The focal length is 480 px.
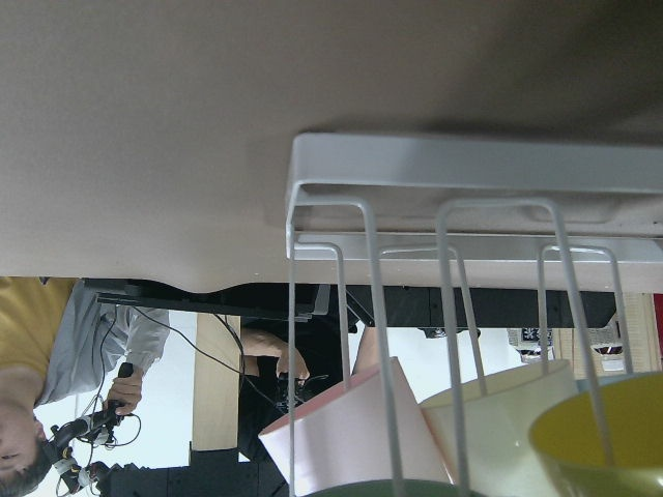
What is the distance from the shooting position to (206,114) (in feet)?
0.406

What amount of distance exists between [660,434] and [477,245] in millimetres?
128

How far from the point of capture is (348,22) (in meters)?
0.087

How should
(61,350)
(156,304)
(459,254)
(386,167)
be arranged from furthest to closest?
(61,350)
(156,304)
(459,254)
(386,167)

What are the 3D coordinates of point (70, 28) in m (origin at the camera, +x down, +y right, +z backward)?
(-0.041, -0.048, -0.089)

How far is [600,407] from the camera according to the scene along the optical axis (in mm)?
152

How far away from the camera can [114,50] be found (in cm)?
9.6

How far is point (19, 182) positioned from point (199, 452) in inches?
38.35

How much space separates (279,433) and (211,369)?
900 millimetres

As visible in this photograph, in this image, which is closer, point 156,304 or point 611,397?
point 611,397

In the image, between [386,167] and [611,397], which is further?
[611,397]

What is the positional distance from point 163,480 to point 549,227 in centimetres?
100.0

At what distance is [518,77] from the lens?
10.7cm

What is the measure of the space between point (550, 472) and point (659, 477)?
2.7 cm

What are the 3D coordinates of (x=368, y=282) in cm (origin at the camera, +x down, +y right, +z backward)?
(3.2, 3.8, -50.6)

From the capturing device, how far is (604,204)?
19.9cm

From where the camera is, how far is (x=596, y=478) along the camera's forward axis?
0.112m

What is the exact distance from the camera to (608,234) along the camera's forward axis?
26.6 centimetres

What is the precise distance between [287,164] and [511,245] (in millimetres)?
156

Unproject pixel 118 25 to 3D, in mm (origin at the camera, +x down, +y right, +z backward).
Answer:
(-41, -39, -88)

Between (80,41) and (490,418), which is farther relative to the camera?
(490,418)

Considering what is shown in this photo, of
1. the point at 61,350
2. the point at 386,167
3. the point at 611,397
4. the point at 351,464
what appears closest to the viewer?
the point at 386,167

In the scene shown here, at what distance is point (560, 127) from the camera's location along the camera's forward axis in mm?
132
